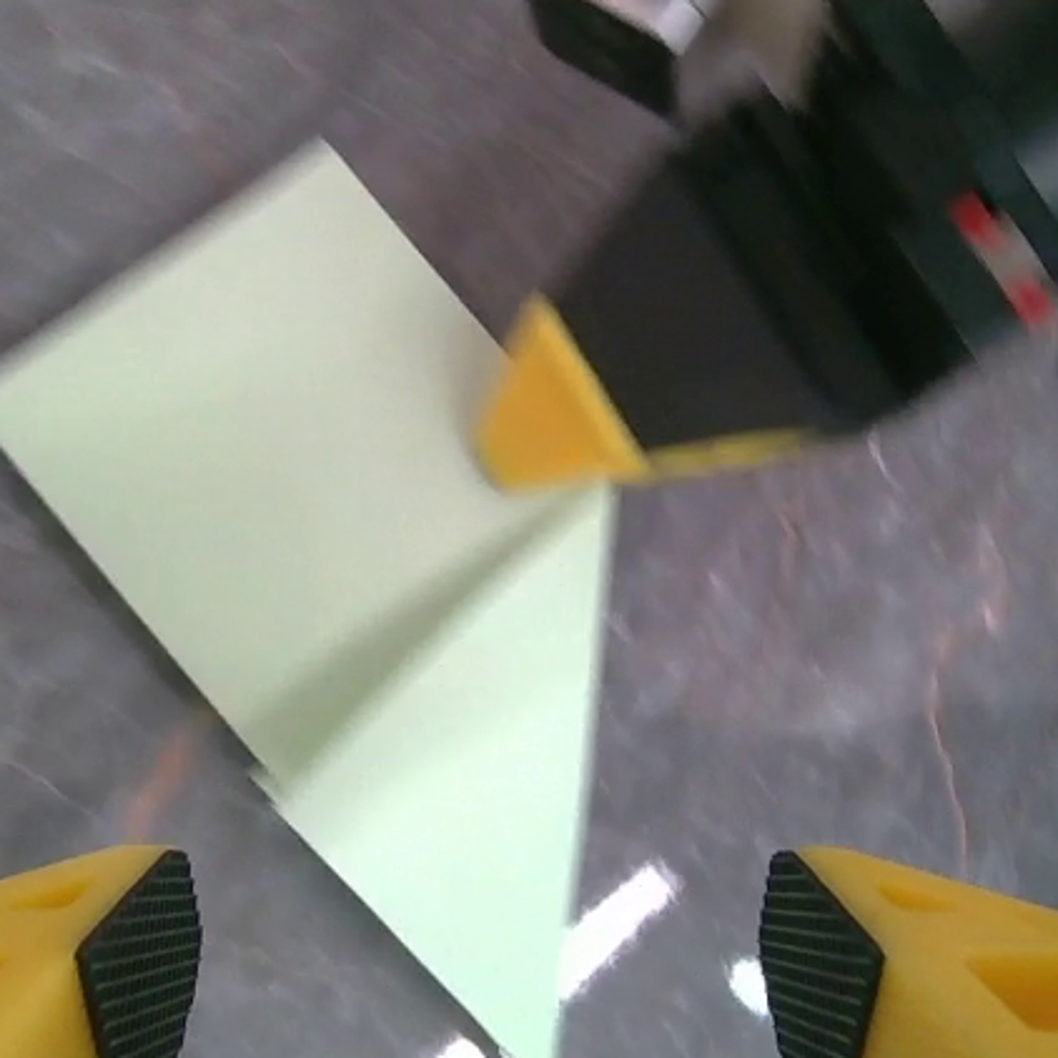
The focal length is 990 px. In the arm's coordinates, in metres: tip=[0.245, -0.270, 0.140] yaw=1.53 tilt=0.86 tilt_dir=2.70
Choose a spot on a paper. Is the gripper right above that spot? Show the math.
Paper: at (241, 422)
Going straight down, the gripper lands at: (227, 873)
Error right in the picture: about -0.007 m
Error up in the picture: about 0.096 m
Picture right, in the arm's axes = (cos(yaw), sin(yaw)) = (cos(1.53), sin(1.53)) = (0.041, 0.999)
Picture up, in the arm's axes = (-sin(yaw), cos(yaw)) = (-0.999, 0.041)
Move = error right * picture right + error up * picture up = -0.007 * (0.041, 0.999) + 0.096 * (-0.999, 0.041) = (-0.096, -0.003) m
Target = tip + move = (0.245, -0.270) + (-0.096, -0.003) = (0.149, -0.273) m
Length of the move = sqrt((-0.096)^2 + (-0.003)^2) = 0.096 m
Lined up (within 0.02 m)? 0.096 >= 0.02, so no
